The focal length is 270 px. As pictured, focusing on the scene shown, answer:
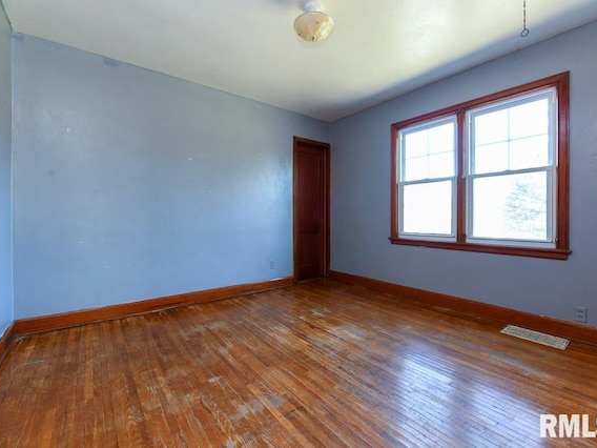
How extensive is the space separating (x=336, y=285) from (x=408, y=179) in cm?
196

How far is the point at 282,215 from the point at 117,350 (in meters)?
2.72

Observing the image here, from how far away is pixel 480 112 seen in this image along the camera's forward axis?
120 inches

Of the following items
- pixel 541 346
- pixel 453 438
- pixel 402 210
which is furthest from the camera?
pixel 402 210

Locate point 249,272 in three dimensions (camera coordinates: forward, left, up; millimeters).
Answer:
(4031, 712, -719)

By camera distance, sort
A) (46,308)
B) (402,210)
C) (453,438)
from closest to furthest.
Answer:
(453,438)
(46,308)
(402,210)

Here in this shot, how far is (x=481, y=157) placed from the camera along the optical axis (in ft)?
9.97

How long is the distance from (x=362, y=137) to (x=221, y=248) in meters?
2.78

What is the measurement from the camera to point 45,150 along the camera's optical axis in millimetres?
2686

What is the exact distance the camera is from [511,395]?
165 cm

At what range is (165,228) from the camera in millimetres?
3333

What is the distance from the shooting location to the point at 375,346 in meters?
2.32

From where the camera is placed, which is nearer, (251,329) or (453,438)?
(453,438)

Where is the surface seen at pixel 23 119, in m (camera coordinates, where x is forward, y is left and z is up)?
(2.59, 2.55, 0.97)

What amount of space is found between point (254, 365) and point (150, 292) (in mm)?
1839

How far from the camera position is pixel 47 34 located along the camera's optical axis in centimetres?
258

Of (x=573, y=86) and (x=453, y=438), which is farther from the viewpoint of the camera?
(x=573, y=86)

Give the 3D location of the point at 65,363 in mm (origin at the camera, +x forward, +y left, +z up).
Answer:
(2091, 1748, -1048)

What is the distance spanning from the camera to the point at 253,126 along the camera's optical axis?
405 cm

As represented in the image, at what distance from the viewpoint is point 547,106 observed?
8.50 feet

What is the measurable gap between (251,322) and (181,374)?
1011mm

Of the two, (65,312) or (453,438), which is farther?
(65,312)

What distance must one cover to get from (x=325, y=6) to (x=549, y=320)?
11.2ft
